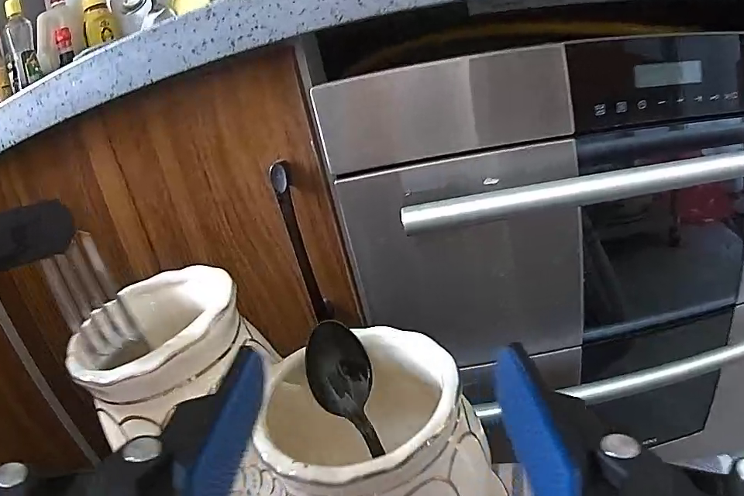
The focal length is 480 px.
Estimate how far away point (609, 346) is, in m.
0.436
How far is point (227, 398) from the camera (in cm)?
9.4
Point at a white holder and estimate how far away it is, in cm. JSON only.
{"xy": [383, 490], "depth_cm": 14.0}
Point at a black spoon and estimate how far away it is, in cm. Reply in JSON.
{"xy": [340, 374], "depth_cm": 18.1}
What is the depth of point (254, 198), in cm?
39.1
